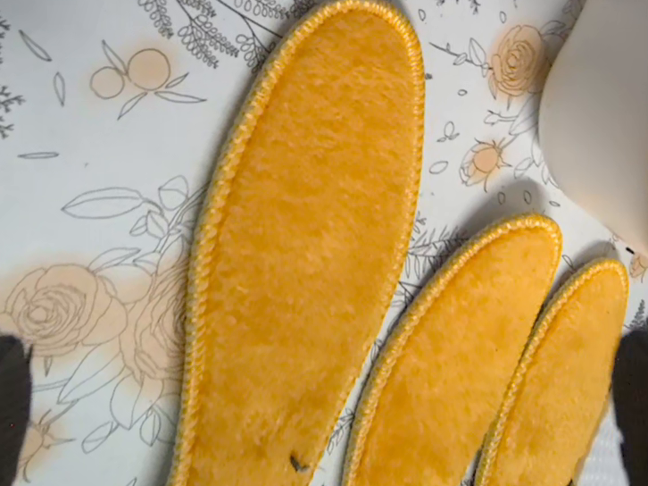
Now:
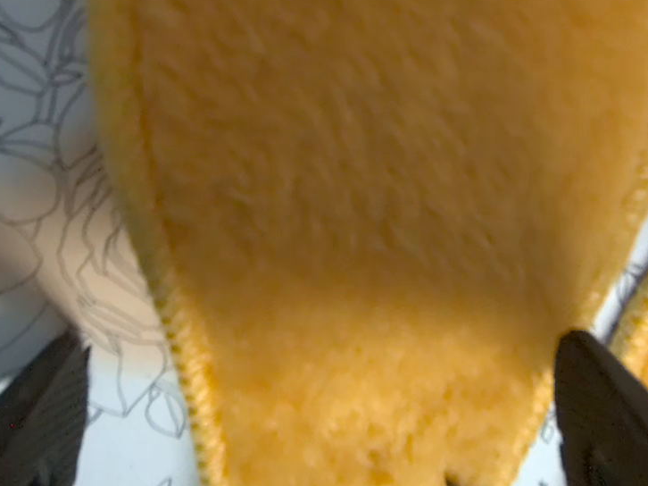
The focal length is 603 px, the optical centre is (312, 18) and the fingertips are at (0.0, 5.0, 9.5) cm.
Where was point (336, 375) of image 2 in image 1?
[257, 386]
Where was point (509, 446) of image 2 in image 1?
[322, 432]
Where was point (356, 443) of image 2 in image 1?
[255, 431]
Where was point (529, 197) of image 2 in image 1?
[347, 297]
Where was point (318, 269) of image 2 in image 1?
[262, 328]
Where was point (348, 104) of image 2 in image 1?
[288, 251]
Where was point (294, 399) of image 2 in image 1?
[237, 400]
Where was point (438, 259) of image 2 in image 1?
[309, 327]
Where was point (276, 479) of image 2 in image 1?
[218, 450]
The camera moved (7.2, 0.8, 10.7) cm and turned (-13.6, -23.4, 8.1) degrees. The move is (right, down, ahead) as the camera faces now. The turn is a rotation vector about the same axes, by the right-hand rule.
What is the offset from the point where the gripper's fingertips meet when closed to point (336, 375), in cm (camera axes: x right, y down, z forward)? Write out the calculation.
In image 1: (257, 386)
Lens distortion: small
Without the rotation = (257, 386) rotated by (13.6, 23.4, -8.1) degrees = (544, 213)
Parallax in x = 544 - 336 = 208 px
Pixels from centre = 544 - 312 = 232 px
Depth = (focal length · move right - pixels from centre · move ahead) / parallax = (603 · 7.2 - 232 · 10.7) / 208 = (4341.6 - 2482.4) / 208 = 1859.2 / 208 = 8.9 cm
Right of the camera ≈ 0.4 cm
Down from the camera ≈ 5.0 cm
From the fingertips = (right, down, depth) - fingertips = (0.4, 5.0, 8.9) - (0.0, 5.0, 9.5) = (0.4, 0.0, -0.6) cm
Is that point where the fingertips would close? yes
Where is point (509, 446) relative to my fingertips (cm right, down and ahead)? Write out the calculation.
In image 1: (322, 432)
Lens distortion: small
Without the rotation = (322, 432) rotated by (13.6, 23.4, -8.1) degrees = (617, 256)
Parallax in y = 256 - 446 = -190 px
Pixels from centre = 256 - 18 = 238 px
Depth = (focal length · move down - pixels from centre · move ahead) / parallax = (603 · 0.8 - 238 · 10.7) / (-190) = (482.4 - 2546.6) / (-190) = -2064.2 / (-190) = 10.9 cm
Right of the camera ≈ 3.5 cm
Down from the camera ≈ 7.2 cm
From the fingertips = (right, down, depth) - fingertips = (3.5, 7.2, 10.9) - (0.0, 5.0, 9.5) = (3.5, 2.2, 1.4) cm
Is that point where the fingertips would close? no
